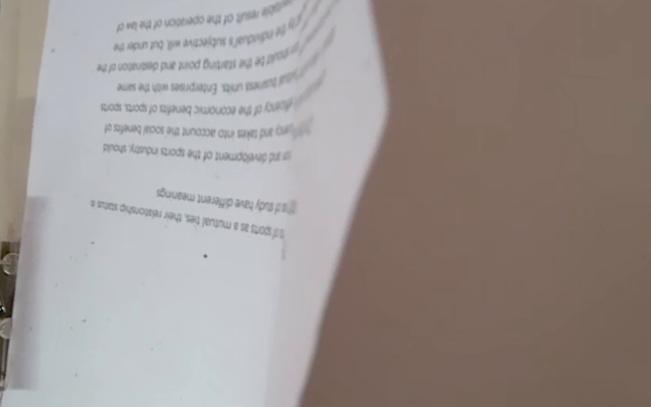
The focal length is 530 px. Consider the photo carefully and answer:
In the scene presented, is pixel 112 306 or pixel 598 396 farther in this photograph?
pixel 112 306

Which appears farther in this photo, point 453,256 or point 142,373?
point 142,373

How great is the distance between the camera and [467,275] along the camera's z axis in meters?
0.122

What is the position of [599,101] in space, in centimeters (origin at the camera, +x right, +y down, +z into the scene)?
(5.2, -1.7, 11.6)

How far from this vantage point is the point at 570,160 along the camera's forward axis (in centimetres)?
11.6

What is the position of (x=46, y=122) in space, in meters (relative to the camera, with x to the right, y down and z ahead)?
(-0.109, -0.029, 0.200)

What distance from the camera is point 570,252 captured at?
11.4cm

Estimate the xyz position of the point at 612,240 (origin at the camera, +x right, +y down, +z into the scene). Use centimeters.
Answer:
(5.5, 0.8, 11.1)

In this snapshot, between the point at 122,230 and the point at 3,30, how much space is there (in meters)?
0.114

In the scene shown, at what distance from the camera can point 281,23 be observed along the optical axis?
0.505ft

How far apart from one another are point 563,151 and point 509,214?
1.5 cm

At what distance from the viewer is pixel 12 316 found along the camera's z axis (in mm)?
195

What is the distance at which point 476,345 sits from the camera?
0.119 metres

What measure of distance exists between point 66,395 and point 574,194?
172mm

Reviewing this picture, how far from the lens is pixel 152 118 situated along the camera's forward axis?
172mm

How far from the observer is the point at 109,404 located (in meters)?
0.167

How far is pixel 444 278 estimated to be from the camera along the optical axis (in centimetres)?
12.4

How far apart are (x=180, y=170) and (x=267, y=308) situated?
0.052m

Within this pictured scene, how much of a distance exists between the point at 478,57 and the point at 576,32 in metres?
0.018

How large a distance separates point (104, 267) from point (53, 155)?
5.1 centimetres
